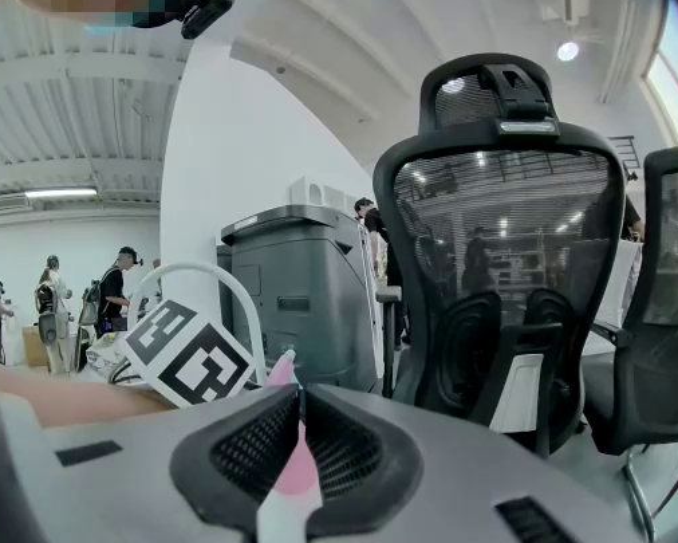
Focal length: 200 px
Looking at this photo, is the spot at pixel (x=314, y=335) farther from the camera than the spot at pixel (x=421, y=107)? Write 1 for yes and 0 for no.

1

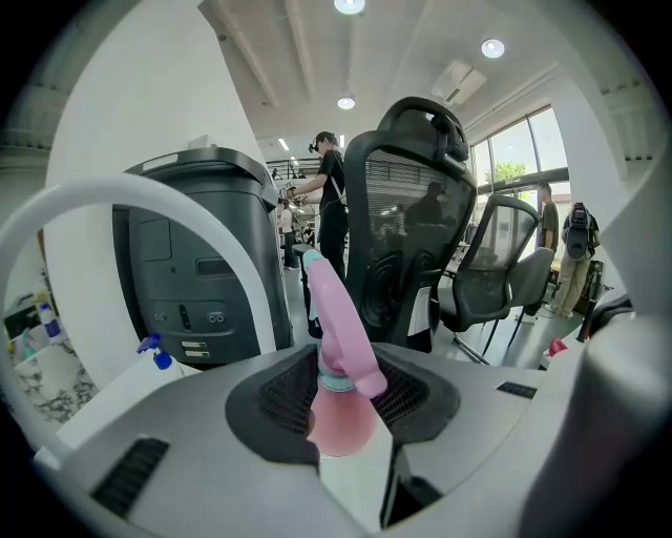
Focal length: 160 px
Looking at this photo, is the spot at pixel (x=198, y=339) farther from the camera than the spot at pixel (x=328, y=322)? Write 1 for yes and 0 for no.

1

